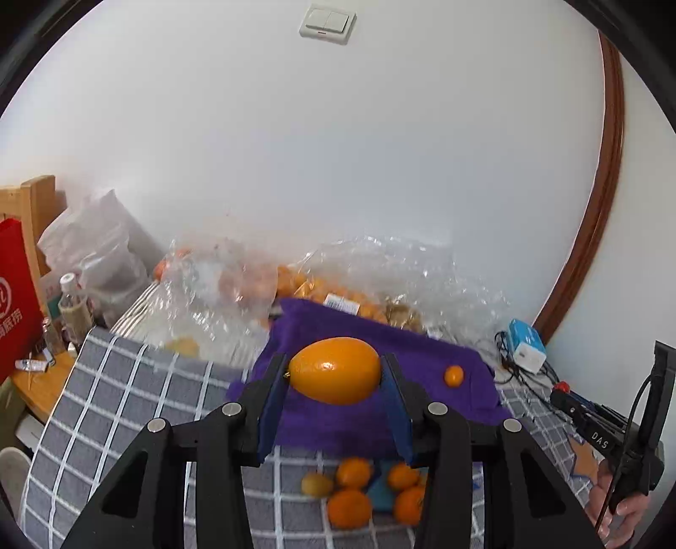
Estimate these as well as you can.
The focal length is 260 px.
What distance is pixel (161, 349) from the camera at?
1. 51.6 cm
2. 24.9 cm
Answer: 2
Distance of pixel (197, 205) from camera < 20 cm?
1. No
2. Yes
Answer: 1
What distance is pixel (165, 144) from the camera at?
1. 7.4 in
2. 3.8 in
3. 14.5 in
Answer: 3
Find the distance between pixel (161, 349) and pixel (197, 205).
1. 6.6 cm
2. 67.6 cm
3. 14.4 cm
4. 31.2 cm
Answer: 4
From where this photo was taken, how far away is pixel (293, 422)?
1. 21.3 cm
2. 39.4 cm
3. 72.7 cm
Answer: 1
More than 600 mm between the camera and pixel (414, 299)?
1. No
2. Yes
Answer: 1
